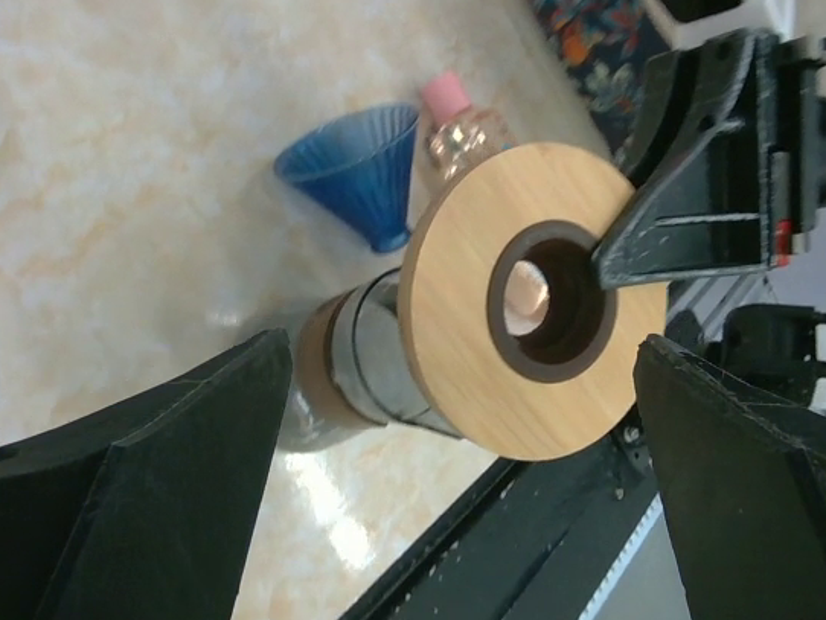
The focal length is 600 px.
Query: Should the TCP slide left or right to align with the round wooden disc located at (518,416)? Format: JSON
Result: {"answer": "right"}
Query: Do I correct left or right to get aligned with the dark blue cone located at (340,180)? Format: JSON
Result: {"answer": "left"}
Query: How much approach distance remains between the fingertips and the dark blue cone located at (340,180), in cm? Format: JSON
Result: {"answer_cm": 18}
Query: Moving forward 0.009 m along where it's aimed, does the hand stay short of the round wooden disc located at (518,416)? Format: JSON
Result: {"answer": true}
